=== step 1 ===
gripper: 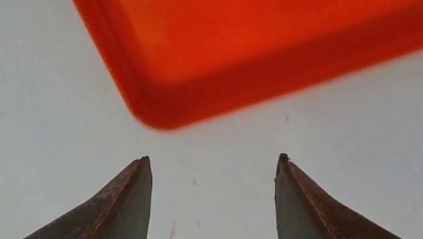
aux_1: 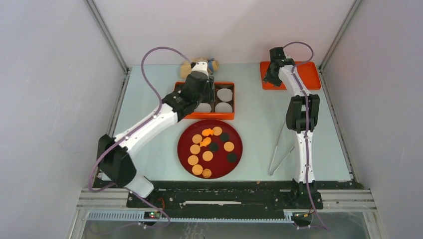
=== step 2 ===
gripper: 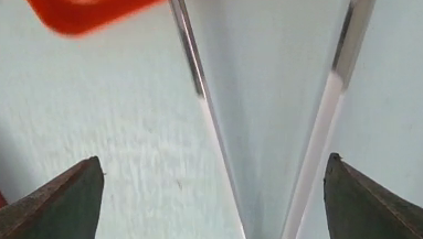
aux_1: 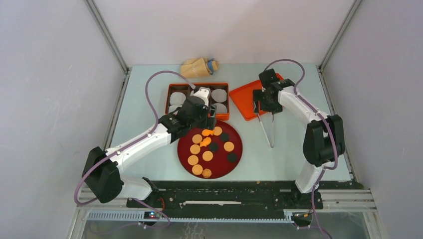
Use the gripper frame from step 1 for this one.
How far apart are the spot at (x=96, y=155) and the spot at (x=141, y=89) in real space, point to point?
3.8 centimeters

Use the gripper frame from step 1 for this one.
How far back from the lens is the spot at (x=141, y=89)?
19.7 centimeters

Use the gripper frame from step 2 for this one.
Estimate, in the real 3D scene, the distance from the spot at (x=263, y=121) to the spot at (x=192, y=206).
6.7 centimeters

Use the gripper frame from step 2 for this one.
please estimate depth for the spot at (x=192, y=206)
27.5 centimeters

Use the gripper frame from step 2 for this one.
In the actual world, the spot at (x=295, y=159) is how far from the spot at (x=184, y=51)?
8.5 centimeters

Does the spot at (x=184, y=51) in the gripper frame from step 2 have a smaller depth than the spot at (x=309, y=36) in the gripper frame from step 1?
no

